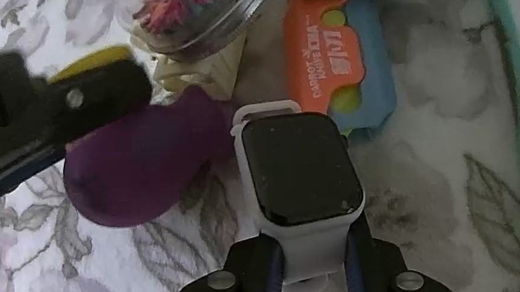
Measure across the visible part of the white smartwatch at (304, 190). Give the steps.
True span ≈ 3.1 cm
Edge pixels: (250, 210), (355, 173)
Span in the image = √((355 - 250)² + (210 - 173)²) = 111 px
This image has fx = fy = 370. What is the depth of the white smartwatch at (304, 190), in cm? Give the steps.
Depth = focal length · true span / span in the image = 370 · 3.1 / 111 = 10.3 cm
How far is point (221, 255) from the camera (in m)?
0.141
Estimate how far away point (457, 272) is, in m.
0.124
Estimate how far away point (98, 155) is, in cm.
10.8
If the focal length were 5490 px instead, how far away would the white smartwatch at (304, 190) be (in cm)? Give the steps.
Depth = focal length · true span / span in the image = 5490 · 3.1 / 111 = 153.3 cm
